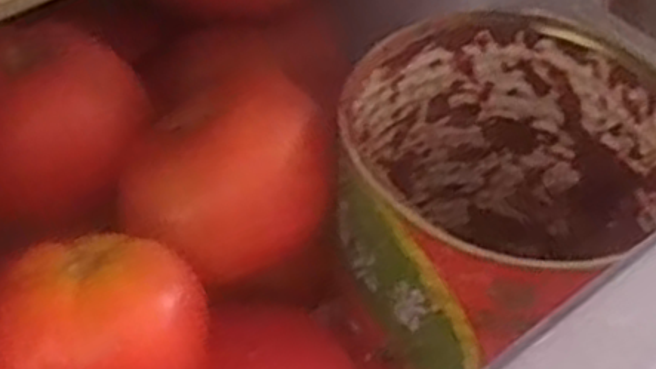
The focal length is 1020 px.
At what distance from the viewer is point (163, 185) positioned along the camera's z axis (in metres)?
0.281

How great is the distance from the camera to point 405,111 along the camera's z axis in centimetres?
33.4

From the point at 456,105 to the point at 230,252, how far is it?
0.103m

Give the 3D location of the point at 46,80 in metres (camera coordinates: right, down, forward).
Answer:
(-0.085, -0.031, 0.304)

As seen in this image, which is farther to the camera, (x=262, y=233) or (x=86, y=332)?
(x=262, y=233)

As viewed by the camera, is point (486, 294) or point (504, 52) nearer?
point (486, 294)

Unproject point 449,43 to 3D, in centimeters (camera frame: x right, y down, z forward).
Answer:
(3.8, -4.5, 32.2)

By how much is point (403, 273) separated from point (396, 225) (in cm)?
1.6

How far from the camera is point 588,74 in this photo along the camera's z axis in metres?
0.320

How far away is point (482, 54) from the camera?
1.074ft

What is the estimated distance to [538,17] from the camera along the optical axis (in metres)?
0.315

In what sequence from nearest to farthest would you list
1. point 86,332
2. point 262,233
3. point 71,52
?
point 86,332 < point 262,233 < point 71,52

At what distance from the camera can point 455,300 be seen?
10.43 inches

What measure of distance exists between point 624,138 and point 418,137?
6.6 centimetres

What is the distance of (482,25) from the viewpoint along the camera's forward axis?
0.318m

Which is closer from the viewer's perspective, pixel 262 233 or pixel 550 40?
pixel 262 233

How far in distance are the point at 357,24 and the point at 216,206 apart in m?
0.149

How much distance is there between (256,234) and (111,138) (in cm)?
5.9

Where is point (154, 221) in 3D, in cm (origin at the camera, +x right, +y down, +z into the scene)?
(-4.7, 1.0, 27.8)

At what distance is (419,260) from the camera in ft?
0.859

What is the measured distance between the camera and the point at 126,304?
0.254 metres

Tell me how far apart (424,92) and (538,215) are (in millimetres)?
73

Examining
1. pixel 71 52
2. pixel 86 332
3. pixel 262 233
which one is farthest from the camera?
pixel 71 52
